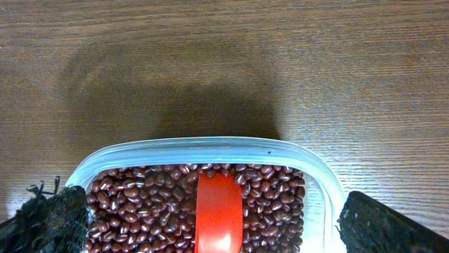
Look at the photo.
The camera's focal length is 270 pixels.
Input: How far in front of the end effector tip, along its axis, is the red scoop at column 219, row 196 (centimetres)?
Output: 5.3 centimetres
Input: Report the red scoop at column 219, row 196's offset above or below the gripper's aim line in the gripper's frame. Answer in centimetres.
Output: down by 4.8 centimetres
